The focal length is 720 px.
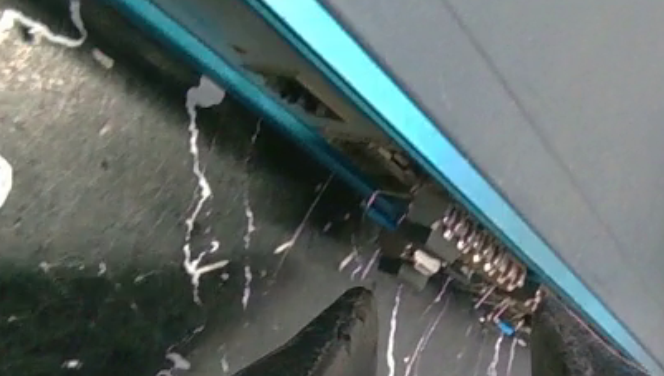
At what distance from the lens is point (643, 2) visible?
0.17m

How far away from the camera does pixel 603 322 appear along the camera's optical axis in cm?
18.8

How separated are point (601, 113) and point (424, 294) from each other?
0.07 m

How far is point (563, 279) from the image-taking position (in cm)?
16.2

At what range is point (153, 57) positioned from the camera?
0.12 meters

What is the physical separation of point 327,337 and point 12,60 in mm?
60

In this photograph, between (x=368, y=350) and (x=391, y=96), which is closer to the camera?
(x=391, y=96)

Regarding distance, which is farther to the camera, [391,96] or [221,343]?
[221,343]

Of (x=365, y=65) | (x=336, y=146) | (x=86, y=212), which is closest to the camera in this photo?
(x=365, y=65)

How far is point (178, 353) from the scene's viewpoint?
0.14 m

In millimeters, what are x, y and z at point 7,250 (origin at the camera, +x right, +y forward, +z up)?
(-46, 113, -9)

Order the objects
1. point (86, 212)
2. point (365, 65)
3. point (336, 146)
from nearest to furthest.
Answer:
point (365, 65), point (86, 212), point (336, 146)

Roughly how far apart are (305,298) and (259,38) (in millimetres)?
72

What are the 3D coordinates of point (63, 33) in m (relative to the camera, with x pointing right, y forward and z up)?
(-0.038, 0.113, 0.022)

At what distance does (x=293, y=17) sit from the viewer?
8.6 cm

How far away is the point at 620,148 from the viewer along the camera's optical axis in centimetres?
17.2

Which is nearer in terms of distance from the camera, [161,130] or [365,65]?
[365,65]

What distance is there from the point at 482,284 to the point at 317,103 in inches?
2.78

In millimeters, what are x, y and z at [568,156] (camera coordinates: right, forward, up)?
(51, 150, 7)

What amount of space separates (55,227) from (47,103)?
0.02m

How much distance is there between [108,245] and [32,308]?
0.01 meters

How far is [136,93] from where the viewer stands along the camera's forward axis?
0.12 meters

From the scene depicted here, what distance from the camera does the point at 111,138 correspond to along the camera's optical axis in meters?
0.12
